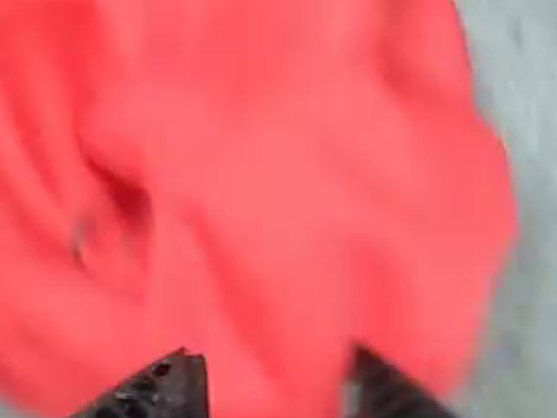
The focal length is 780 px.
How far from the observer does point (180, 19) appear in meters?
0.218

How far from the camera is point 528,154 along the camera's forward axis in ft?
0.849

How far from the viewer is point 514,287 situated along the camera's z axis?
0.258m

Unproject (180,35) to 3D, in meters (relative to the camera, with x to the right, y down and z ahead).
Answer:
(-0.027, -0.047, 0.218)

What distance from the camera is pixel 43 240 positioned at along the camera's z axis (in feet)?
0.668

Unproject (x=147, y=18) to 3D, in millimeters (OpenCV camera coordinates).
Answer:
(-36, -52, 219)

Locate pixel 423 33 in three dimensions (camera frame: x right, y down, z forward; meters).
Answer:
(0.041, -0.049, 0.228)

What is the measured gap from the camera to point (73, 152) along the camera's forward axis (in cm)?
21.0

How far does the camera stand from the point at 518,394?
0.846 feet

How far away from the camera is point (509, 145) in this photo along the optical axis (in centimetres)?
25.8

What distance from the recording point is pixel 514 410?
25.8cm

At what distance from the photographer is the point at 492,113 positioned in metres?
0.257
